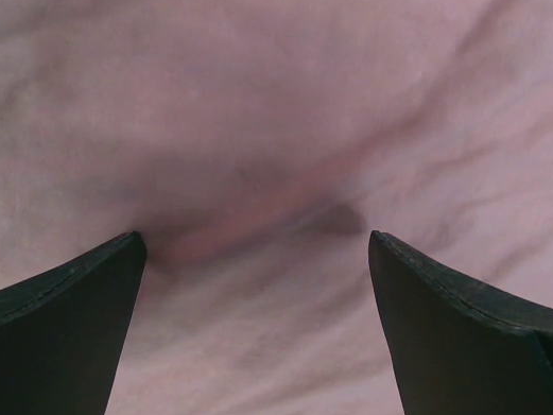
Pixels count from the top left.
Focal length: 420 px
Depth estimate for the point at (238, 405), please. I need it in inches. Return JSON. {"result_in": 7.3}
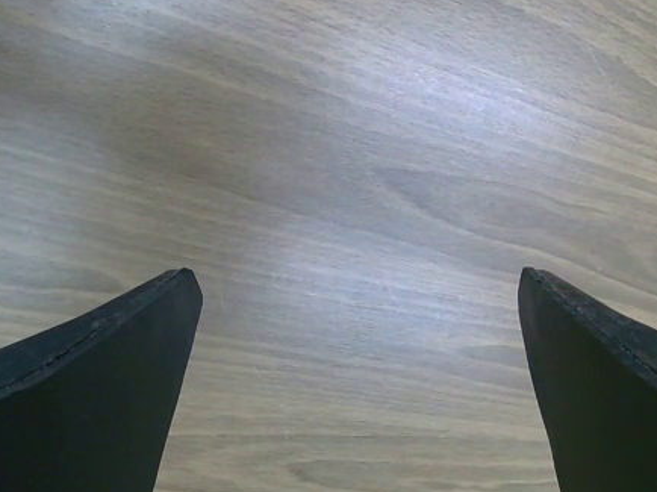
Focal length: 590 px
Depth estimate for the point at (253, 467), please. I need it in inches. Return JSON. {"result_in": 10.3}
